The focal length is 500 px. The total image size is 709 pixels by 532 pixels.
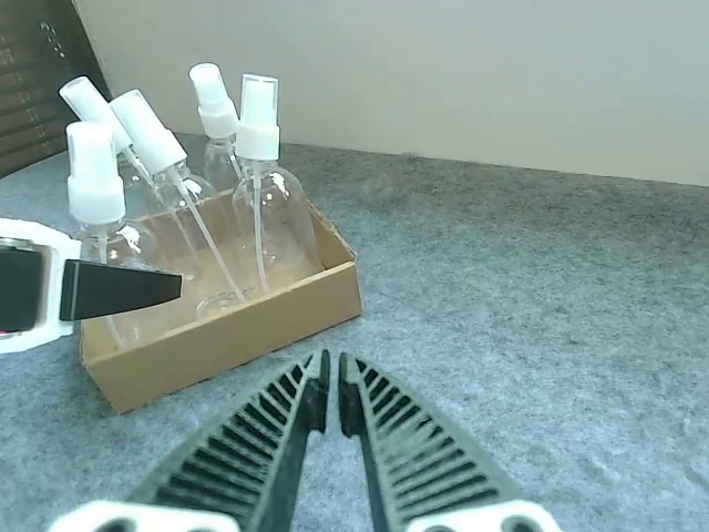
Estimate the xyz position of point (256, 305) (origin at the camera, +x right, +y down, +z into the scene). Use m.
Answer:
(-0.061, 0.021, 0.275)

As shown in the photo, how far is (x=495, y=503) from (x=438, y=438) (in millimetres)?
18

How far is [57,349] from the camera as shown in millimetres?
324

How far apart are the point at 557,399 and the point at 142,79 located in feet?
2.02

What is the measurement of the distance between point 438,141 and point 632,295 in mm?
240

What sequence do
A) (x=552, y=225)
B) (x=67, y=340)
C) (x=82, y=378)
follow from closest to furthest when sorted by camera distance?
(x=82, y=378) < (x=67, y=340) < (x=552, y=225)

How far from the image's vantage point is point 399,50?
0.44 meters

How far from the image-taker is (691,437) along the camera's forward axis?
0.717ft

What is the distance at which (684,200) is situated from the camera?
1.194 feet

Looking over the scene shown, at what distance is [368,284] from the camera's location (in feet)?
1.11

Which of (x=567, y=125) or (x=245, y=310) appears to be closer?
(x=245, y=310)

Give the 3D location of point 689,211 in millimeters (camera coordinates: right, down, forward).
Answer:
(227, -39, 353)

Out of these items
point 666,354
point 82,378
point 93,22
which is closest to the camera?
point 666,354

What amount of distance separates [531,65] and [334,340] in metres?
0.27

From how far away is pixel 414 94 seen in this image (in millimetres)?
457

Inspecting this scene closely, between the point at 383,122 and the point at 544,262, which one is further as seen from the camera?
the point at 383,122

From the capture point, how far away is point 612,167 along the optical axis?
406 mm

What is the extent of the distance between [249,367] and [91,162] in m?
0.14

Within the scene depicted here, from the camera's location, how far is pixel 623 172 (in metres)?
0.41

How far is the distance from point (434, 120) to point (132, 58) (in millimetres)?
403

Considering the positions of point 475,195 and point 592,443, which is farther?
point 475,195

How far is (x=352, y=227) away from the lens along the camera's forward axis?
400mm

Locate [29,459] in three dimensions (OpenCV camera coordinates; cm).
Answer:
(-17.4, 9.9, 25.6)
